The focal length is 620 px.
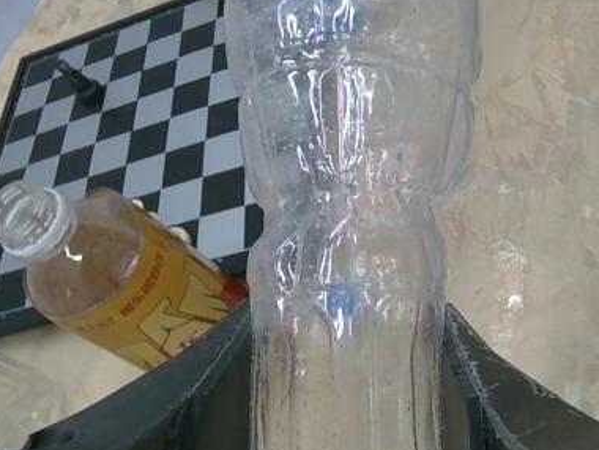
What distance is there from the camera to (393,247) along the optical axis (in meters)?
0.106

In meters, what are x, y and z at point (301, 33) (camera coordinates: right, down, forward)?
(0.001, -0.035, 0.114)

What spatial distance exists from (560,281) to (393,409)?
265mm

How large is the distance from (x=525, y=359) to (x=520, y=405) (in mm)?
259

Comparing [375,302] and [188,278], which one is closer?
[375,302]

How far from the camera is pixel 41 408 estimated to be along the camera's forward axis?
0.428 metres

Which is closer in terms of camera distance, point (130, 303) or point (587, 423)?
point (587, 423)

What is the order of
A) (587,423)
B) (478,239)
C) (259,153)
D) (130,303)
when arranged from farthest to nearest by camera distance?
(478,239) > (130,303) > (259,153) > (587,423)

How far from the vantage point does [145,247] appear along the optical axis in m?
0.286

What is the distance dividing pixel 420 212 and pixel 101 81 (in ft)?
1.735

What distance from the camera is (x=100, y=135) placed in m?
0.542

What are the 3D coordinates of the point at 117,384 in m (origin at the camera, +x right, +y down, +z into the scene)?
(-0.120, 0.106, 0.430)

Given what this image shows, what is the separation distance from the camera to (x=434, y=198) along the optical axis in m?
0.114

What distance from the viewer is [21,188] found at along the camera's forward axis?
272 mm

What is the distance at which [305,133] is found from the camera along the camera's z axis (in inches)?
4.33

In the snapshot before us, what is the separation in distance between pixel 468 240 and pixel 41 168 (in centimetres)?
37.4

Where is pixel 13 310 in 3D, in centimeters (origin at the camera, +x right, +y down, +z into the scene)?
(-20.6, 6.2, 47.8)

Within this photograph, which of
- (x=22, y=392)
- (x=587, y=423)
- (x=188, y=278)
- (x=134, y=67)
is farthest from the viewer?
(x=134, y=67)

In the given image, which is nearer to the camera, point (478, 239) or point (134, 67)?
point (478, 239)

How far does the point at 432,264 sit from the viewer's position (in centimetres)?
11.2

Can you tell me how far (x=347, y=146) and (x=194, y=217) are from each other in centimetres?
34.9

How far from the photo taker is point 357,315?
0.340ft

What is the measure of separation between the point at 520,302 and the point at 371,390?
0.261 metres
